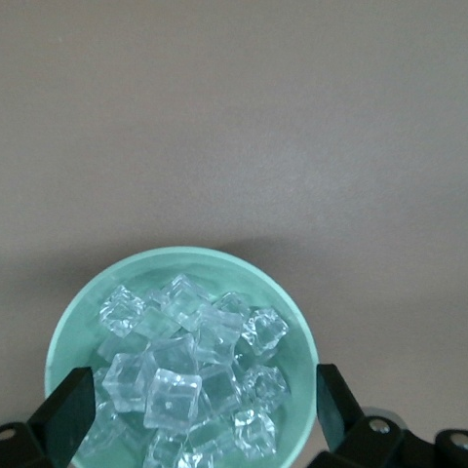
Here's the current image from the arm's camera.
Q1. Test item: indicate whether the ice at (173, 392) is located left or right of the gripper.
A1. left

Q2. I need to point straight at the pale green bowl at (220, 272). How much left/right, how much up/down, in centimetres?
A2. 0.6cm right, 3.7cm up

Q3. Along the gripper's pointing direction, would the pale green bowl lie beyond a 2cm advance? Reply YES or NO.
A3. YES

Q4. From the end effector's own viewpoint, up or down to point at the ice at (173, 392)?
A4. down

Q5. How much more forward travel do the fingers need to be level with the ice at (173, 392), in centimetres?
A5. 3.7cm

